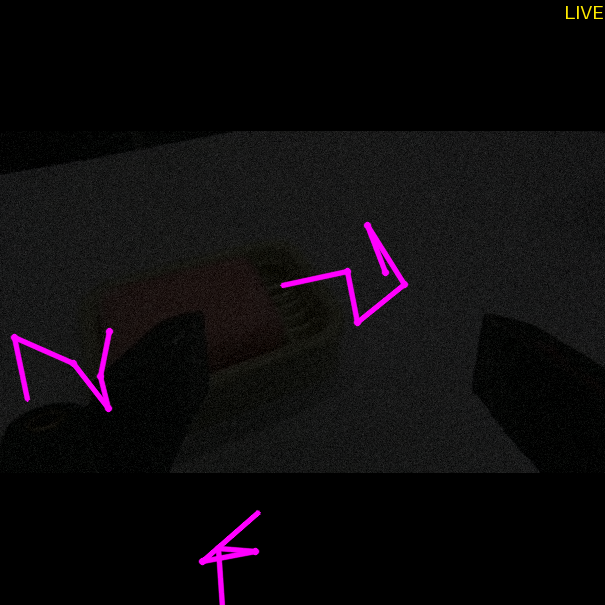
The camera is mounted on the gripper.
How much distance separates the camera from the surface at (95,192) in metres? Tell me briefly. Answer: Maybe 0.306 m.
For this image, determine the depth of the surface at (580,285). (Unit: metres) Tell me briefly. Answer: Maybe 0.257 m.
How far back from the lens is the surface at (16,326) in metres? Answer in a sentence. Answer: Its depth is about 0.212 m.
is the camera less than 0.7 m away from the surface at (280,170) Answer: Yes.
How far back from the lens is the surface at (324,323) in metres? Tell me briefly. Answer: Close to 0.190 m.
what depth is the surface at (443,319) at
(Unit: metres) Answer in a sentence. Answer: That's 0.230 m.
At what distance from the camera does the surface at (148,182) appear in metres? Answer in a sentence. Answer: I'd estimate 0.318 m.
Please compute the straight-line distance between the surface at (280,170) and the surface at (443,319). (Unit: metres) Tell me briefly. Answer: About 0.204 m.
